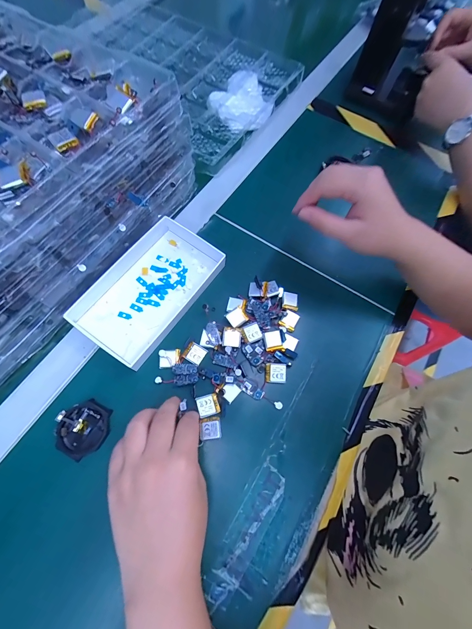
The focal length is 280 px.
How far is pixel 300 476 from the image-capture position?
0.284m

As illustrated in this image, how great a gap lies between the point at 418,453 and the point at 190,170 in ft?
1.408

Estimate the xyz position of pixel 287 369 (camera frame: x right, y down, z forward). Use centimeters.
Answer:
(6.0, 6.4, 31.9)

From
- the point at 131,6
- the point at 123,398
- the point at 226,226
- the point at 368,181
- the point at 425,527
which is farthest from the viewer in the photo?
the point at 131,6

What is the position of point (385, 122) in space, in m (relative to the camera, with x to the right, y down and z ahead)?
(0.283, -0.363, 0.521)

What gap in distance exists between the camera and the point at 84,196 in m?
0.265

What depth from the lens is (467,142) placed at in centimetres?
39.9

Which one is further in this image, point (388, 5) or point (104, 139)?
point (388, 5)

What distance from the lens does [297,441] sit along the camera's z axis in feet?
0.973

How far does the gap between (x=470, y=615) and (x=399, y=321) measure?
268mm

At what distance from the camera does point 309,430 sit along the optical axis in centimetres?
30.1

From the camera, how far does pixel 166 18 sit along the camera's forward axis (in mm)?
555

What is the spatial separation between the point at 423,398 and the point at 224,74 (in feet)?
2.002

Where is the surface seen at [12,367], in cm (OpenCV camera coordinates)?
(-24.5, 5.8, 30.1)

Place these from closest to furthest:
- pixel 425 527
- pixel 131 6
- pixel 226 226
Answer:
pixel 425 527 < pixel 226 226 < pixel 131 6

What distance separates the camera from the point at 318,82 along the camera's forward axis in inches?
20.77

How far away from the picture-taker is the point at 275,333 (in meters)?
0.328

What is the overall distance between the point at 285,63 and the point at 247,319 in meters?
0.522

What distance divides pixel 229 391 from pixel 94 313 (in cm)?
18.6

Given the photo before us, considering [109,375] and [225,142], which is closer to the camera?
[109,375]

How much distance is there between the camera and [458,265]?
305 mm

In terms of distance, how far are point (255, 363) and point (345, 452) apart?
13.3cm
